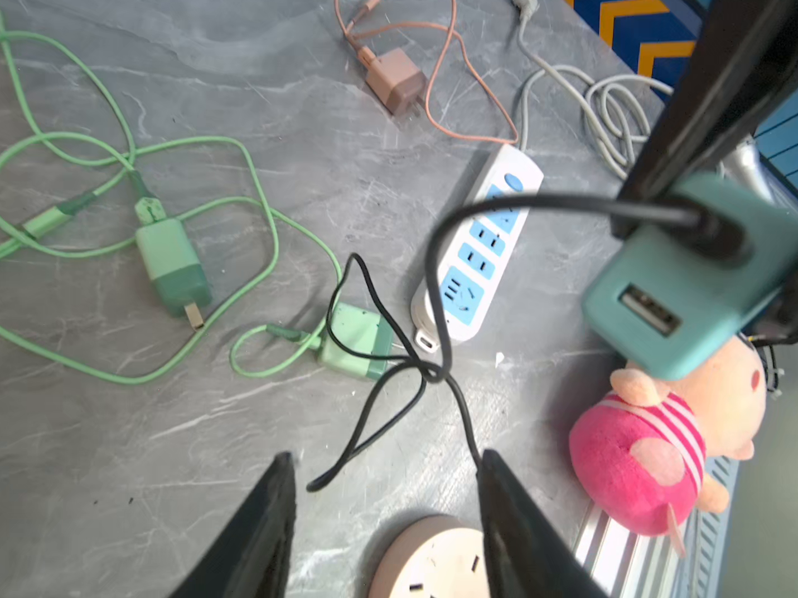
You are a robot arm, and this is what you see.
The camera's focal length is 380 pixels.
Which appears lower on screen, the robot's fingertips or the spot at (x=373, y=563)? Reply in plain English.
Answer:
In the picture, the spot at (x=373, y=563) appears lower than the robot's fingertips.
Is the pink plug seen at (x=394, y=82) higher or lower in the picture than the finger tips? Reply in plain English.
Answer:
In the picture, the pink plug seen at (x=394, y=82) appears higher than the finger tips.
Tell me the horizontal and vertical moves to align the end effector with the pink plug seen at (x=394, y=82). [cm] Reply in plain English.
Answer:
The sideways and vertical offset from the gripper's axis to the pink plug seen at (x=394, y=82) is 0.3 cm right and 6.8 cm up.
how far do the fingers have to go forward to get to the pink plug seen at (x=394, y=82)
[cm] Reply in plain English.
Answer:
Projected onto the approach axis, the distance from the fingertips to the pink plug seen at (x=394, y=82) comes to 30.8 cm.
